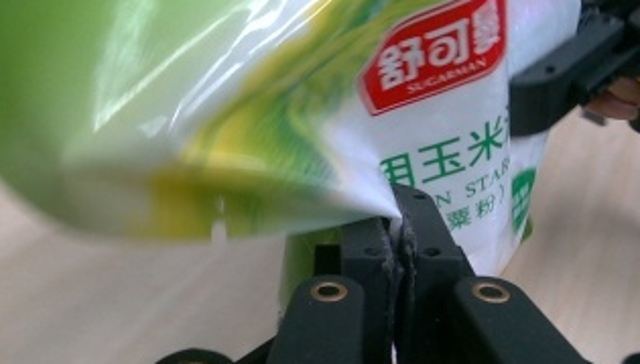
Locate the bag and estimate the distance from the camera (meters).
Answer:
[248,80], 0.074 meters

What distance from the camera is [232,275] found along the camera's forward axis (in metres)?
0.209

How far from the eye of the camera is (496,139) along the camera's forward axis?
0.342ft

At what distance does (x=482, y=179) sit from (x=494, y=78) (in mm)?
29

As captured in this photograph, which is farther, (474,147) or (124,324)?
(124,324)

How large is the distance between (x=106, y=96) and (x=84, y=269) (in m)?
0.157

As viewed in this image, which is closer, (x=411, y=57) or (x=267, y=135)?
(x=267, y=135)

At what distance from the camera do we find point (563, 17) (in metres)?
0.125

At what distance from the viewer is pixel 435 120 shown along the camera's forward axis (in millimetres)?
94

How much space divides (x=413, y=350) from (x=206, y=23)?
2.59 inches

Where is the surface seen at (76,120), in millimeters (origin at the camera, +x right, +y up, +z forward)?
(-35, 9, 66)

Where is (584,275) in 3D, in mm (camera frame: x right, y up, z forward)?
(156, -55, 250)

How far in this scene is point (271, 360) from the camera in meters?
0.056

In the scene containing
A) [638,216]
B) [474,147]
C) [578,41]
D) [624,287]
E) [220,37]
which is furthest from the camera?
[638,216]

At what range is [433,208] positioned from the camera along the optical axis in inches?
3.68

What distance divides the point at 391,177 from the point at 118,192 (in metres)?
0.055

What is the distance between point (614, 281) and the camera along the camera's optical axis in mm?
251

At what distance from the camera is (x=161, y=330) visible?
0.186m
